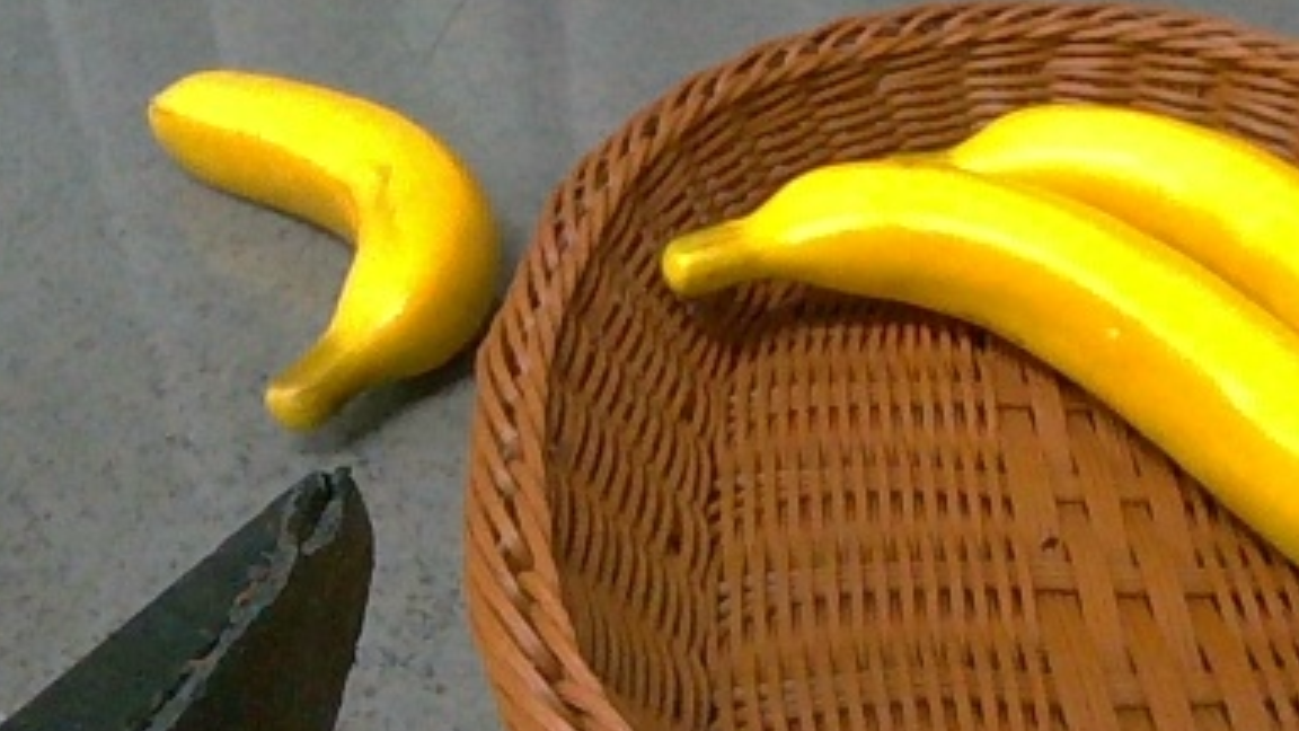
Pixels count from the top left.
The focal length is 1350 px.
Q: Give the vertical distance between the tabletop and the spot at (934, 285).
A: approximately 1.4 inches
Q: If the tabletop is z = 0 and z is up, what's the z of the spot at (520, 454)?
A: approximately 2.6 inches
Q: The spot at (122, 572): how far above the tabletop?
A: approximately 0.0 inches
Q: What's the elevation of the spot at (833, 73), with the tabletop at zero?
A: approximately 2.3 inches
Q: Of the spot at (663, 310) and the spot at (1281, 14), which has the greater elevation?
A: the spot at (663, 310)
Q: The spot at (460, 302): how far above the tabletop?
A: approximately 0.9 inches
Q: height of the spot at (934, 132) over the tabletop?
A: approximately 1.4 inches
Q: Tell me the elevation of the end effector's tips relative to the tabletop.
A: approximately 6.3 inches
